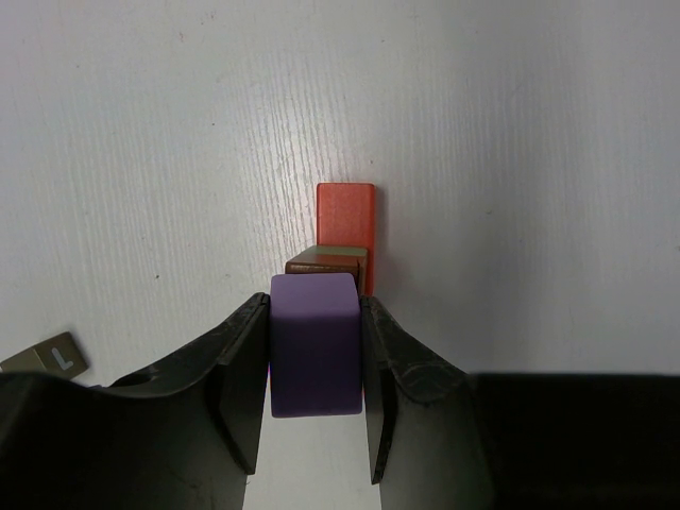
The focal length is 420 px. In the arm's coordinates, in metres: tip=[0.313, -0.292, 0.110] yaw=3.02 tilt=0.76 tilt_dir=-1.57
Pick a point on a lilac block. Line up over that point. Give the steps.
Lilac block: at (313, 339)
Spot straight below the gripper: (316, 305)
Error right in the image ≈ 0.002 m
Error up in the image ≈ -0.007 m
Image right, in the arm's axes = (cos(yaw), sin(yaw)) = (cos(3.02), sin(3.02)) = (-0.993, 0.121)
Image up, in the arm's axes = (-sin(yaw), cos(yaw)) = (-0.121, -0.993)
Move = error right * image right + error up * image up = 0.002 * (-0.993, 0.121) + (-0.007) * (-0.121, -0.993) = (-0.001, 0.007) m
Target = tip + move = (0.313, -0.292) + (-0.001, 0.007) = (0.312, -0.285) m
Length of the move = sqrt((-0.001)^2 + 0.007^2) = 0.007 m
Already lined up (within 0.02 m)? 0.007 < 0.02, so yes
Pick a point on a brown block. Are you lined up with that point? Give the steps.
Brown block: at (326, 260)
Spot straight below the gripper: (316, 305)
Error right in the image ≈ 0.000 m
Error up in the image ≈ 0.013 m
Image right, in the arm's axes = (cos(yaw), sin(yaw)) = (cos(3.02), sin(3.02)) = (-0.993, 0.121)
Image up, in the arm's axes = (-sin(yaw), cos(yaw)) = (-0.121, -0.993)
Move = error right * image right + error up * image up = 0.000 * (-0.993, 0.121) + 0.013 * (-0.121, -0.993) = (-0.002, -0.013) m
Target = tip + move = (0.313, -0.292) + (-0.002, -0.013) = (0.311, -0.305) m
Length of the move = sqrt((-0.002)^2 + (-0.013)^2) = 0.013 m
Lined up (within 0.02 m)? 0.013 < 0.02, so yes
